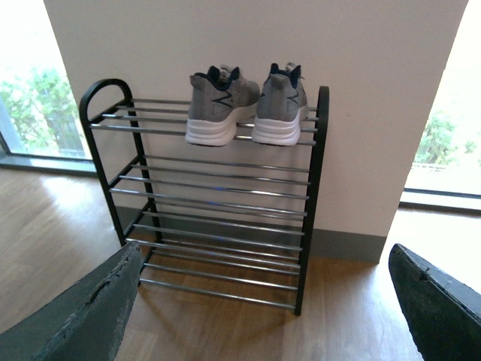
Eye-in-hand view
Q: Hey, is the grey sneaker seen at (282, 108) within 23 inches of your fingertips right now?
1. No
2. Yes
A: 2.
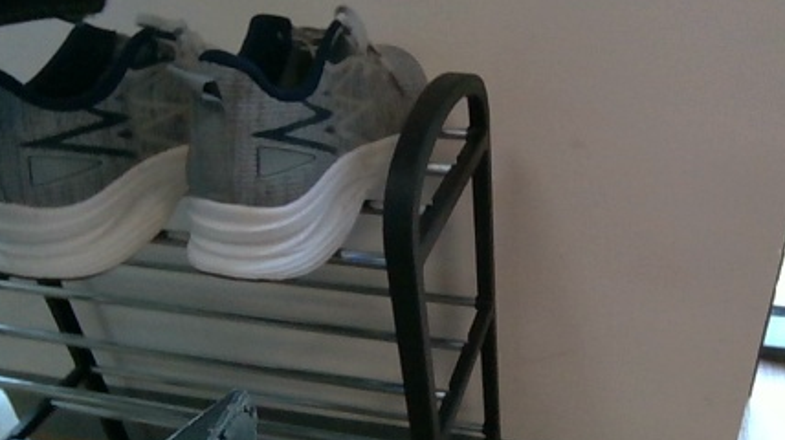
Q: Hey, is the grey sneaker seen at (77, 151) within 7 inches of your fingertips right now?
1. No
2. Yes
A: 1.
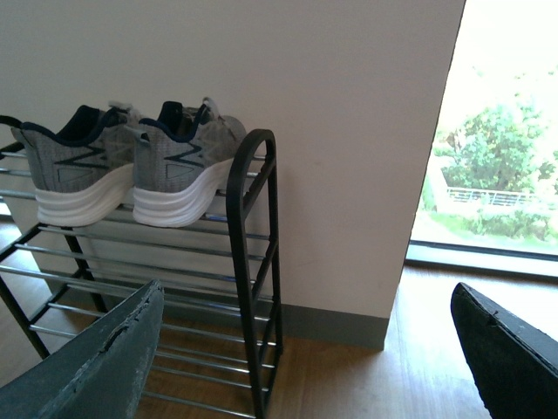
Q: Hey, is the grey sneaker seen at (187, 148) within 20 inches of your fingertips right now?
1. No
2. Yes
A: 2.
